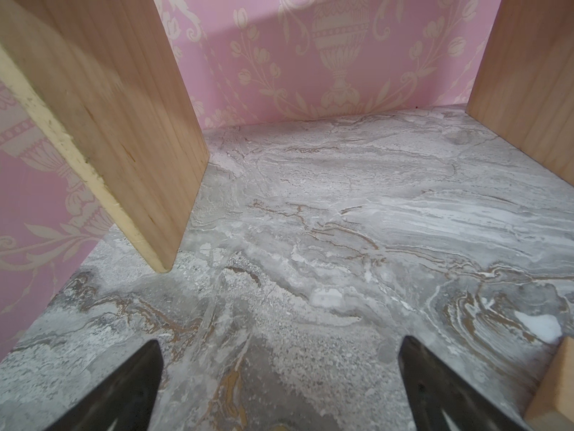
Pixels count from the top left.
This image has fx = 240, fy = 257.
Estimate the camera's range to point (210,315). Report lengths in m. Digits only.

0.186

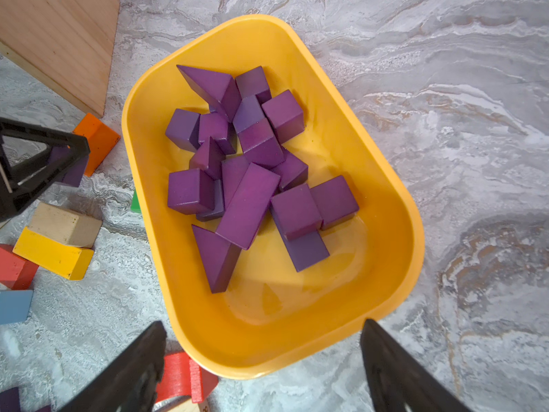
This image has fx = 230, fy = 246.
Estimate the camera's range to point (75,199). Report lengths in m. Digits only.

0.260

